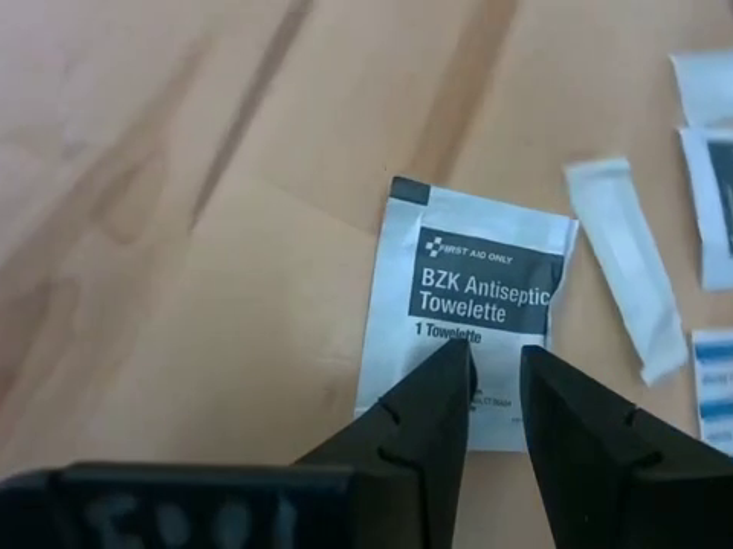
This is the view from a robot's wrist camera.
How far are you from the striped strip seen at column 718, row 409? Measure from the fingertips. ~0.075 meters.
